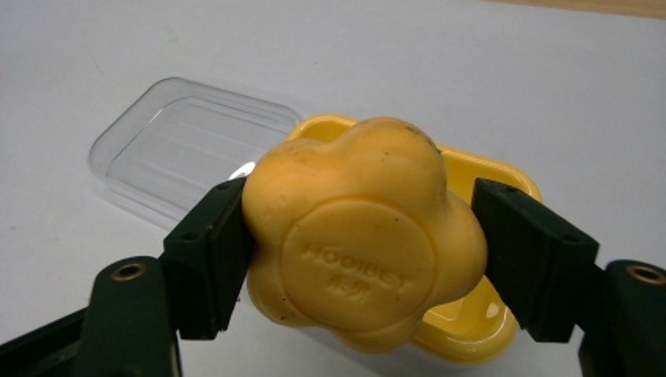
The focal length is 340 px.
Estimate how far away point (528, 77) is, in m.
0.24
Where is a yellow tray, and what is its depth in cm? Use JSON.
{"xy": [465, 333], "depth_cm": 13.2}
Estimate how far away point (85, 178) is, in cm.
23.8
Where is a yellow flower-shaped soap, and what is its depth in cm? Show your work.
Position in the image: (368, 255)
Endpoints: (298, 140), (407, 338)
Apparent size = sqrt((407 - 298)^2 + (338 - 140)^2) = 226 px
Real size: about 5.3 cm
Depth = focal length * real size / apparent size = 340 * 5.3 / 226 = 8.0 cm
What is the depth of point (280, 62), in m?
0.28
